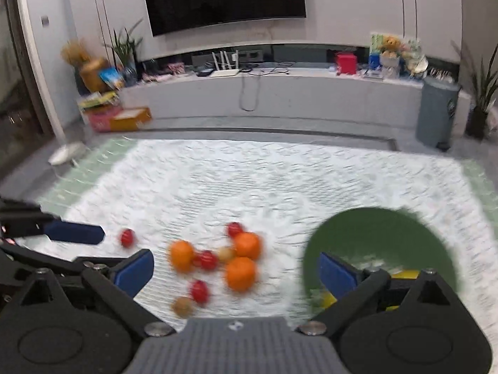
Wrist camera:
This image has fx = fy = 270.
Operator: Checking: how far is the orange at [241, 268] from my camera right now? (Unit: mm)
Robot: Looks like 329 millimetres.
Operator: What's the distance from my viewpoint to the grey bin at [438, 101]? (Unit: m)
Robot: Estimated at 1.13 metres.
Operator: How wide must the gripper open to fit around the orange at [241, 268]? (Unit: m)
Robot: Close to 0.04 metres.
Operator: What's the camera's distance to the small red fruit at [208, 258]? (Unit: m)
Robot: The camera is 0.37 metres from the small red fruit at [208, 258].
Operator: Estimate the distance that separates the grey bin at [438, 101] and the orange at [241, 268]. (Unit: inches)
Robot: Close to 60 inches.
